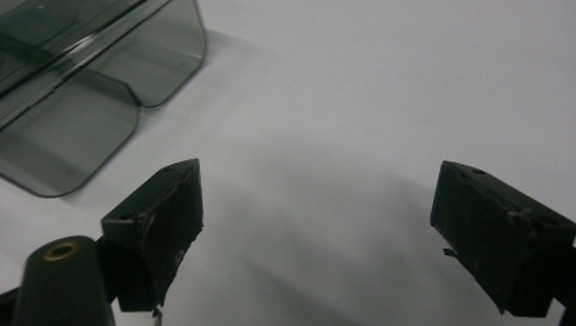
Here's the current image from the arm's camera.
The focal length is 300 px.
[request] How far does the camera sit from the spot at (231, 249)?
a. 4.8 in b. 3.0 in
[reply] a
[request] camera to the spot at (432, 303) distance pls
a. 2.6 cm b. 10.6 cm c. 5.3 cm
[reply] b
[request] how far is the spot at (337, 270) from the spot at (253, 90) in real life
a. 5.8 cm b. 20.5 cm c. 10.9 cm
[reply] c
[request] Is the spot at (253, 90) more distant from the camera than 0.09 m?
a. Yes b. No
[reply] a
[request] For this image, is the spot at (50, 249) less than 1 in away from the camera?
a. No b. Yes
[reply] a
